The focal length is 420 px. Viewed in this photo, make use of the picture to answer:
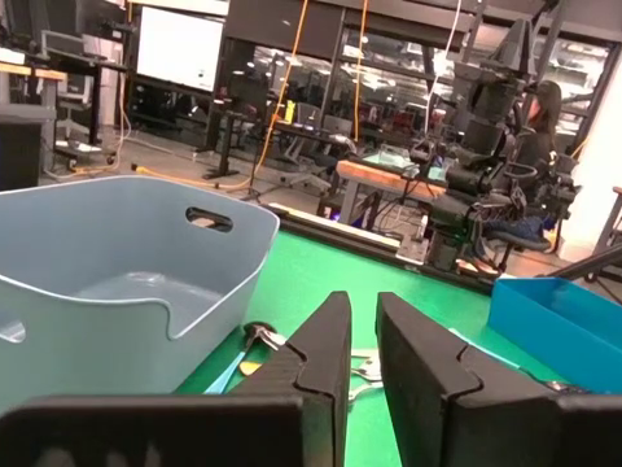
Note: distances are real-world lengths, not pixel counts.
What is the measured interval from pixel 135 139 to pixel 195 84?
39.20 inches

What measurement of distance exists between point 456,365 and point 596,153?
5.588m

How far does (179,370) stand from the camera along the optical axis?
1.002 feet

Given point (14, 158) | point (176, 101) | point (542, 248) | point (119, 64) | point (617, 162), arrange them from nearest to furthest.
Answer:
point (542, 248) → point (14, 158) → point (119, 64) → point (617, 162) → point (176, 101)

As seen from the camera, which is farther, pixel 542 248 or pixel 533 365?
pixel 542 248

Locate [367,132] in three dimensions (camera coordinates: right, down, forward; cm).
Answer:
(63.6, -112.7, 470.8)

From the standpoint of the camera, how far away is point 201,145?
213.64 inches

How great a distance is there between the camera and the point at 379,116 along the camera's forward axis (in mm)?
4688

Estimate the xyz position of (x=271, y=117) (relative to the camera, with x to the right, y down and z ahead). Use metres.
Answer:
(-0.387, -1.146, 4.176)

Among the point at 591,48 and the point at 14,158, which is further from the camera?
the point at 591,48

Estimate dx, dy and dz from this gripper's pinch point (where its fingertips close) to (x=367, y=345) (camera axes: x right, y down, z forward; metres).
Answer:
(0.050, 0.106, 0.360)

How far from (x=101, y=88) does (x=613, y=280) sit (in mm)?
5825

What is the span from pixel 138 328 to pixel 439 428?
0.680ft

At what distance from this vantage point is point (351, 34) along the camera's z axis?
480.3cm

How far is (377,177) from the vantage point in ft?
6.514

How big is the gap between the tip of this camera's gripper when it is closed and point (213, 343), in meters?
0.288

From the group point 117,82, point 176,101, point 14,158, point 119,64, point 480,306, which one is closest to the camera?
point 480,306

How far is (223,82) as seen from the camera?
4.298 metres

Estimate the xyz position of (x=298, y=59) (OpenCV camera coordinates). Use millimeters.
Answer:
(-137, -1995, 4819)

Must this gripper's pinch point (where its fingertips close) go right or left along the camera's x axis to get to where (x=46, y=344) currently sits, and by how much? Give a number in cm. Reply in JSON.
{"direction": "left", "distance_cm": 15.3}

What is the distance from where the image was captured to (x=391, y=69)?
4.670m

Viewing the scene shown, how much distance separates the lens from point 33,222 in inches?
13.80

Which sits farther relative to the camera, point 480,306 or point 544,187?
point 544,187

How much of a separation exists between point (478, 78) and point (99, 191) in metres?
0.528

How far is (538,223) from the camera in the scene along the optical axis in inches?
78.41

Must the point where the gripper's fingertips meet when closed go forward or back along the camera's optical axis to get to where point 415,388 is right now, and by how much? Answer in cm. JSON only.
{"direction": "back", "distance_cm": 3.7}

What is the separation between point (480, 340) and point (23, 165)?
325.7 cm
